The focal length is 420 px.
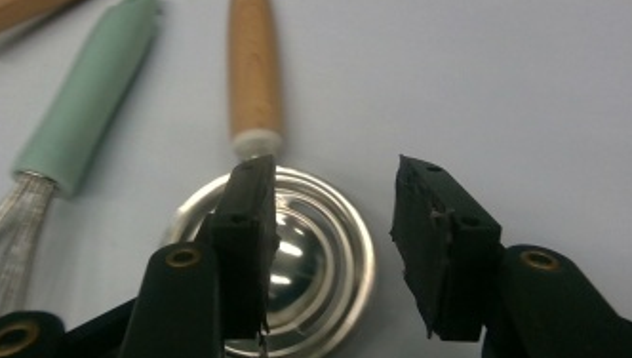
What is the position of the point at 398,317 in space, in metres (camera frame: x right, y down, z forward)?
(0.028, 0.047, 0.144)

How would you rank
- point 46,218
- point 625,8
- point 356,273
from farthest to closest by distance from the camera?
point 625,8
point 46,218
point 356,273

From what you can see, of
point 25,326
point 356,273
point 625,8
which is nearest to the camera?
point 25,326

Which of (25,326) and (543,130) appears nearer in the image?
(25,326)

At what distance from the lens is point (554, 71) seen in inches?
7.65

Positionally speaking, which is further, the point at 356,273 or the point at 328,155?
the point at 328,155

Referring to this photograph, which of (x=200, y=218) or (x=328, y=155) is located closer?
(x=200, y=218)

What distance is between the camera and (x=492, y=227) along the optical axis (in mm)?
74

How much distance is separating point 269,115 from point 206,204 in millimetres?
43

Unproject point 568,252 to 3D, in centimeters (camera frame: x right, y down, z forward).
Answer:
(9.1, 2.6, 15.4)

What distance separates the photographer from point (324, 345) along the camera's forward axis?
0.433 feet

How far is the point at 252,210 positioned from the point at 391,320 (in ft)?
0.283

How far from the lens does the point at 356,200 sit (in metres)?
0.165

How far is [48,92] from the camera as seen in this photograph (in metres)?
0.197

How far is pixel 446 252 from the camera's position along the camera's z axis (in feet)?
0.248

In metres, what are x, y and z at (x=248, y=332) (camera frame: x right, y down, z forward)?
(-0.013, 0.029, 0.078)

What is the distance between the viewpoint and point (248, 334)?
3.08 inches

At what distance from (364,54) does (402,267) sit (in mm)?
107

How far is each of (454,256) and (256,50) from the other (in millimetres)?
137

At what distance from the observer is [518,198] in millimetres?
164

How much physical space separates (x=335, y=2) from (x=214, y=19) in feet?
0.217

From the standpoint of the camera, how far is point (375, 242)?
157 mm

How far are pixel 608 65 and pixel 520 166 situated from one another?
7.3 centimetres
